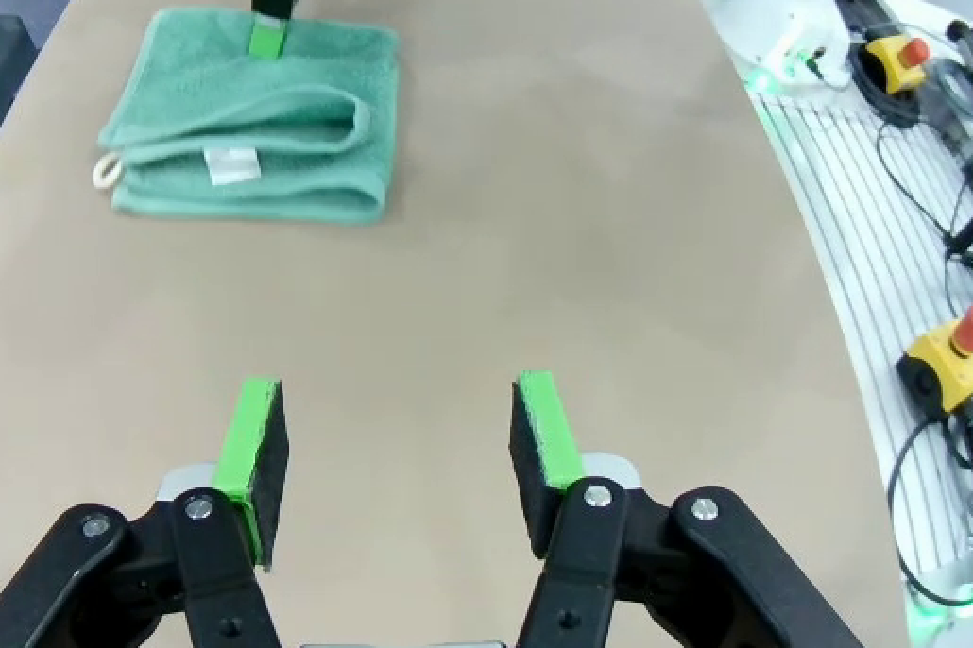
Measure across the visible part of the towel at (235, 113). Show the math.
Real size ≈ 18.9 cm
Edge pixels: (115, 109), (394, 120)
Apparent size = √((394 − 115)² + (120 − 109)²) = 279 px
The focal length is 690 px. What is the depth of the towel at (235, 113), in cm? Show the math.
Depth = focal length × real size / apparent size = 690 × 18.9 / 279 = 46.7 cm
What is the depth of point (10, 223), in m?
0.388
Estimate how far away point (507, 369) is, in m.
0.367
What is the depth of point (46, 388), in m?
0.328
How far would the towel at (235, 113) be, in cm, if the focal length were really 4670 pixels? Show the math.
Depth = focal length × real size / apparent size = 4670 × 18.9 / 279 = 316.4 cm
